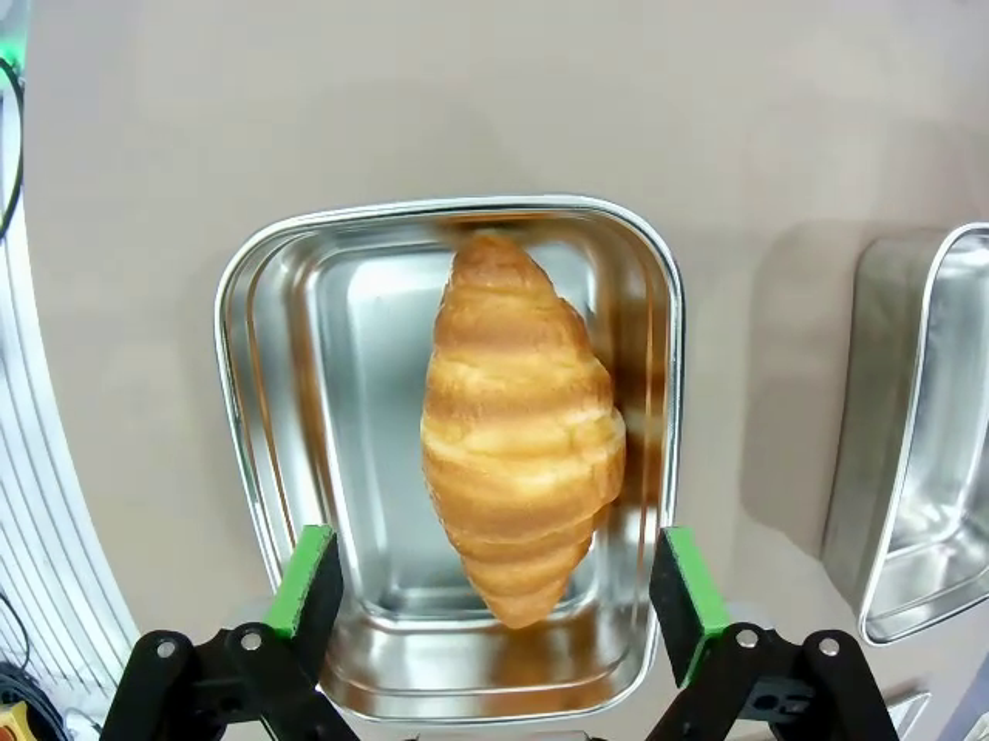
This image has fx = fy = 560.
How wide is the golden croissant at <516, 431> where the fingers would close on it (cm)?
~6.5 centimeters
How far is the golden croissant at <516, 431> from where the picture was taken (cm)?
~16.2 centimeters
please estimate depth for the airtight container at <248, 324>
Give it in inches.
~5.8 inches
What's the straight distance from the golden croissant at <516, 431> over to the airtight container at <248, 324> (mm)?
~84 millimeters
